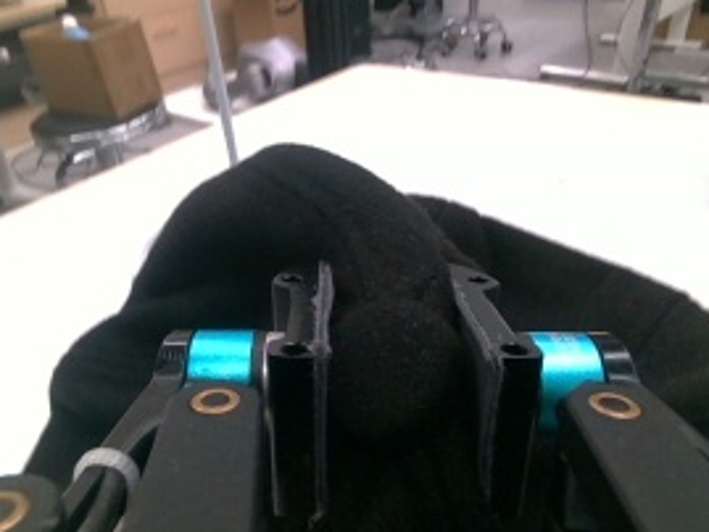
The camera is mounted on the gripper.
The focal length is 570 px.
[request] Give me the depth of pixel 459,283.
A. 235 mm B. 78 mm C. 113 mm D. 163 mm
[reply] C
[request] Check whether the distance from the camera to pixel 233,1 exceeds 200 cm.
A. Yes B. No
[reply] A
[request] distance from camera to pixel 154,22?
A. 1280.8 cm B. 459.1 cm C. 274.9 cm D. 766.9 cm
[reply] C
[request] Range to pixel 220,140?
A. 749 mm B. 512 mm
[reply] B
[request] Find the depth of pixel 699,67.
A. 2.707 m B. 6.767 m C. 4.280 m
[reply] A
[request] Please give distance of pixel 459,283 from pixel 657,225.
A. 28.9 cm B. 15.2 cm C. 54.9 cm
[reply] A
